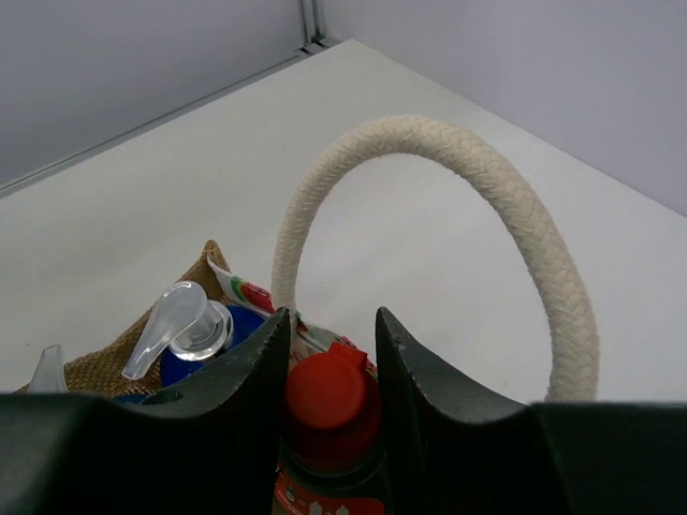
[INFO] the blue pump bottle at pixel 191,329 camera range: 0.157 meters
